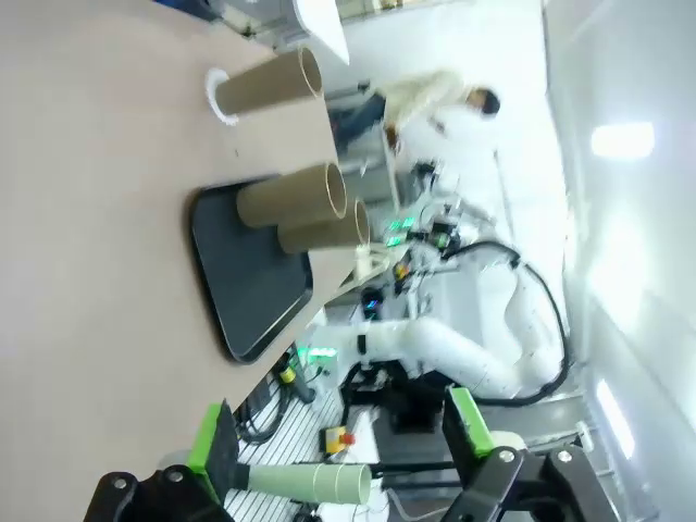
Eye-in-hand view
Question: Depth of the cup at (306, 196) from the viewer?
a) 0.35 meters b) 0.55 meters
Answer: b

Question: Estimate the cup at (306, 196)'s real width, not how big it looks in the image.
a) 0.05 meters b) 0.08 meters
Answer: b

Question: What is the length of the cup at (306, 196) at its widest or tallest, whichever is longer?
a) 0.09 meters b) 0.17 meters c) 0.59 meters d) 0.32 meters
Answer: b

